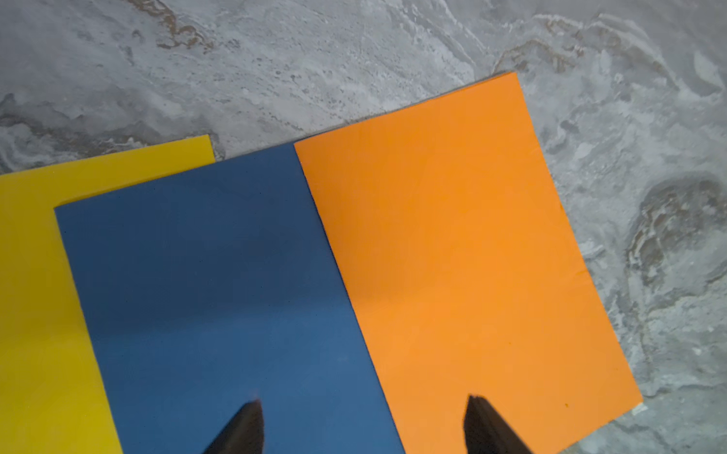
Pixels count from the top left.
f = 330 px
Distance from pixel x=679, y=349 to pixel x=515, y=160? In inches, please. Roughly 6.4in.
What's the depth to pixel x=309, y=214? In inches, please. Roughly 6.9in.
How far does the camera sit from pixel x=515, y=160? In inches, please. Roughly 8.1in.
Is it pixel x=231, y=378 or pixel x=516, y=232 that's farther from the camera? Pixel x=516, y=232.
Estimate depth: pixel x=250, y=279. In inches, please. Roughly 6.5in.
